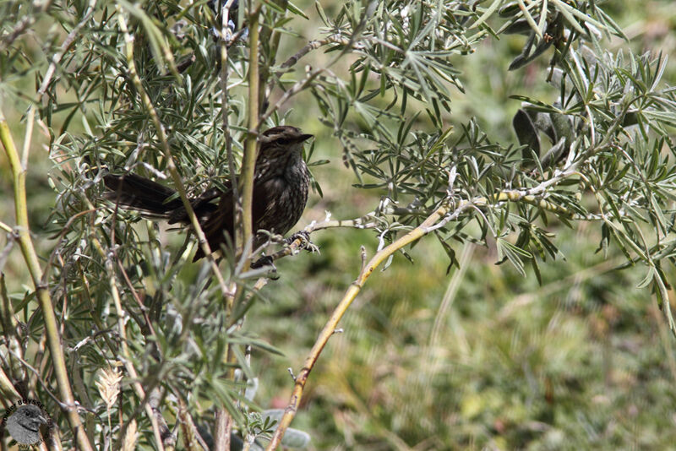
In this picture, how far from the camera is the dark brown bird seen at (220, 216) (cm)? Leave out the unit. 78.9
